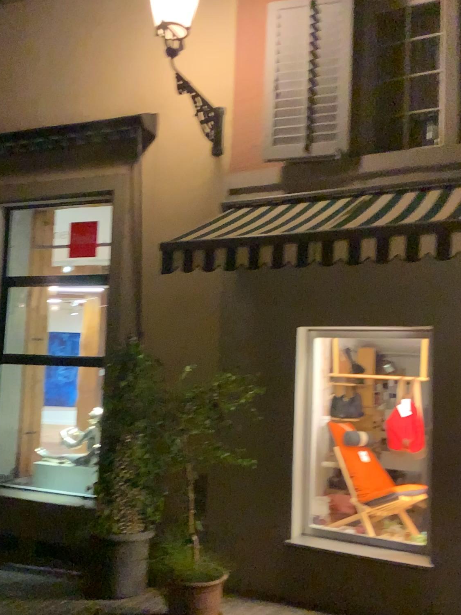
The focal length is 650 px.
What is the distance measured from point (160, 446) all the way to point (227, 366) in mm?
740

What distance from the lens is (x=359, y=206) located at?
14.9 feet

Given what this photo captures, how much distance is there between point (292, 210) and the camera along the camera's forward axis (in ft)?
15.6

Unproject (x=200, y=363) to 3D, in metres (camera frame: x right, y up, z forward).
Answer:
(-0.22, -0.41, 4.71)

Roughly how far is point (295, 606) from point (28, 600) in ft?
6.65

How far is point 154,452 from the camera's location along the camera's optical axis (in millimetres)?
4462

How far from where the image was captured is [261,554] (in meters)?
4.93

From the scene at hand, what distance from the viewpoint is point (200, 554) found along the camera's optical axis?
4.83 m

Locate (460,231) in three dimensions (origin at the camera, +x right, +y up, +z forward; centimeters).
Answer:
(132, 43, 380)

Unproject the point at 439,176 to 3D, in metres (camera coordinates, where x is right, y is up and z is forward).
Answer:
(1.56, 0.98, 4.98)

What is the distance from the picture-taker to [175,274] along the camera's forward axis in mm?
4680

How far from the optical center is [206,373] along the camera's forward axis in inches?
185

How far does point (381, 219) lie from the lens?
425cm

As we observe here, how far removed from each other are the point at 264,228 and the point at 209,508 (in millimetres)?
2171

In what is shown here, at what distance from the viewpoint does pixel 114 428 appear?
4.73 metres
